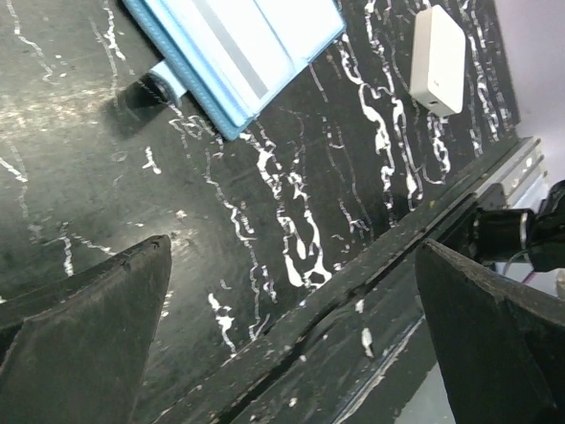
- Camera-to-blue card holder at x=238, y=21 range?
a) 26.8 centimeters b) 122.4 centimeters c) 261.7 centimeters d) 57.2 centimeters
- a) 26.8 centimeters
- Figure out whether the blue card holder lies left or right of the hand.
a) left b) right
- a) left
